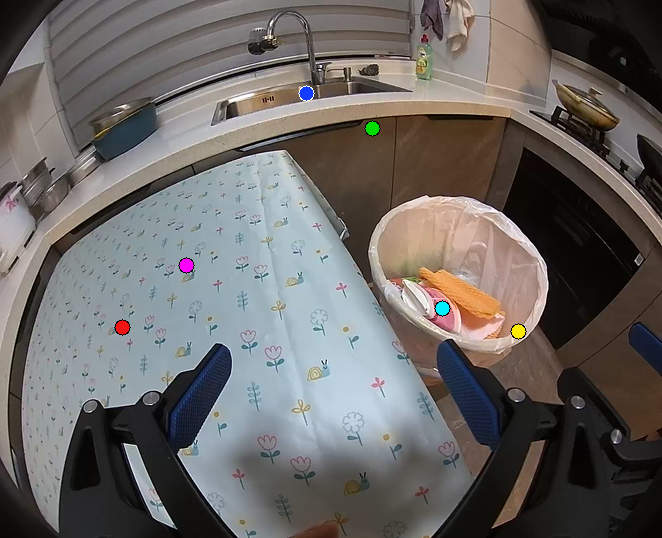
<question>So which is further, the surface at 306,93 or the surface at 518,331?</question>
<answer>The surface at 306,93.</answer>
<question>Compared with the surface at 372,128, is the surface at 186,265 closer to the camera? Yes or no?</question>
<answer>Yes.</answer>
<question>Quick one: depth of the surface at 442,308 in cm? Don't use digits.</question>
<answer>Thirty centimetres.</answer>
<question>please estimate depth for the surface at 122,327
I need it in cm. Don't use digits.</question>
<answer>Twenty-three centimetres.</answer>
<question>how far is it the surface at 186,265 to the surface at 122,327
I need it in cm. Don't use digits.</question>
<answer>Twelve centimetres.</answer>
